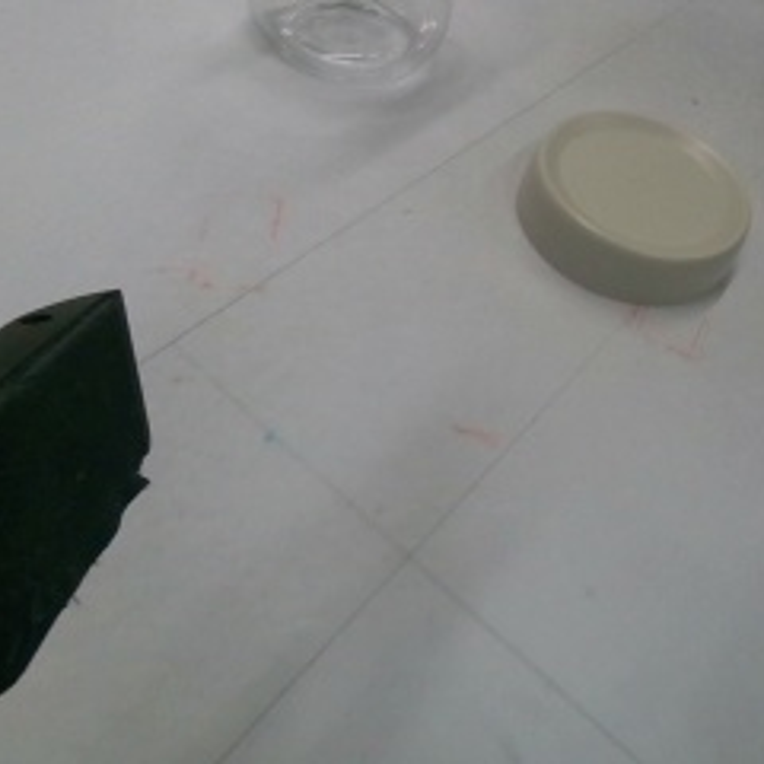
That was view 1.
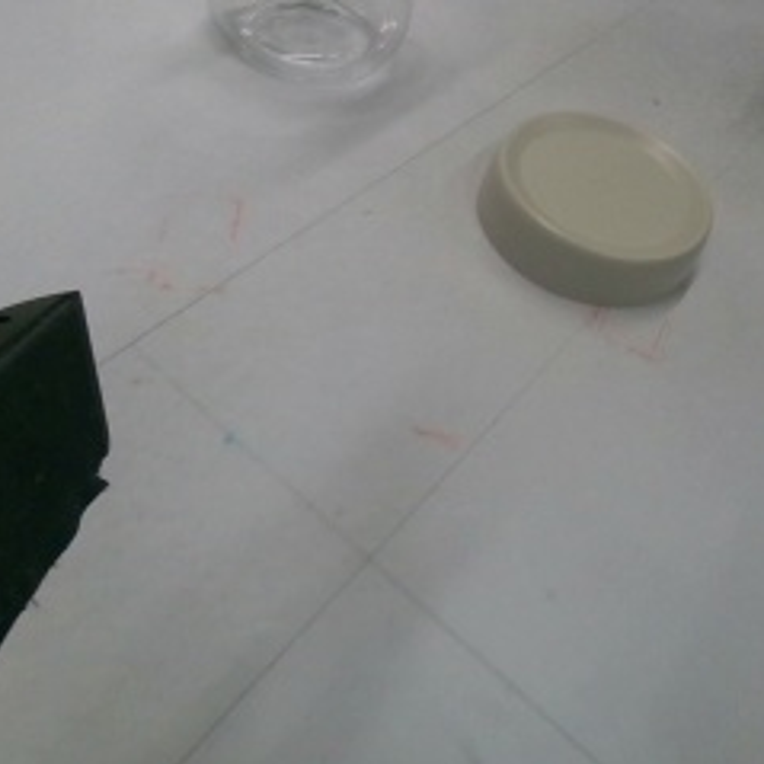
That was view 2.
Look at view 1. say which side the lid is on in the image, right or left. right
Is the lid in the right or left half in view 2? right
